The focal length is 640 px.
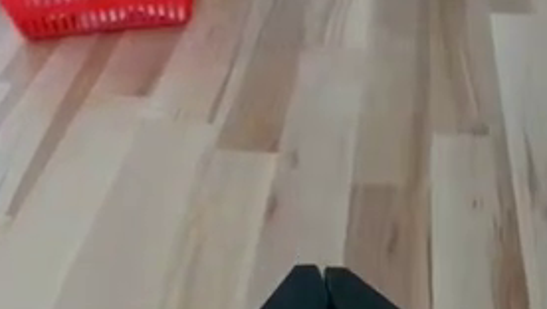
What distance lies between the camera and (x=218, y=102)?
418mm

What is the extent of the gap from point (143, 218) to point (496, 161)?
201 millimetres

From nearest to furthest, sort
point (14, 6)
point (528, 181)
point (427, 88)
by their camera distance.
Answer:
point (528, 181), point (427, 88), point (14, 6)

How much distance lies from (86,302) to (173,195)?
7.9cm

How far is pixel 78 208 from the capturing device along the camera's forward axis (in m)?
0.352

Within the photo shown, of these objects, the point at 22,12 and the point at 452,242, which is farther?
the point at 22,12

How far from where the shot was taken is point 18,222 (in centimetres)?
34.6

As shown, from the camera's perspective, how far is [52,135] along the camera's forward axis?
400 mm

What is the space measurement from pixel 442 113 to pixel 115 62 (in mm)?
226

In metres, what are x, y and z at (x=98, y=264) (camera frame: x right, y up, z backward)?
(-0.089, -0.056, -0.323)

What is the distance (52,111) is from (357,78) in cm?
20.1

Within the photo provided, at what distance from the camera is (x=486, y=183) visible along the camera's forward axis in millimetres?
354

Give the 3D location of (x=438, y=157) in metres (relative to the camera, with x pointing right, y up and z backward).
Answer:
(0.095, -0.002, -0.371)

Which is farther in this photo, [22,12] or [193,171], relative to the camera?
[22,12]

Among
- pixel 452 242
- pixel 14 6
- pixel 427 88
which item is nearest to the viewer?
pixel 452 242

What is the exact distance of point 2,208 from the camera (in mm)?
354

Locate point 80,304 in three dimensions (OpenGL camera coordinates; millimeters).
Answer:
(-93, -72, -305)

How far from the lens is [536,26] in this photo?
470mm

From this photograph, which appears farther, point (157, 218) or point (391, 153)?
point (391, 153)

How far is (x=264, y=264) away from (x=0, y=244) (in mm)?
140

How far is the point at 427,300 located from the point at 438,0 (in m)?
0.282

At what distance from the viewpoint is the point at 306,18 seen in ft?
1.609

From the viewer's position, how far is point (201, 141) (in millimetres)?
390
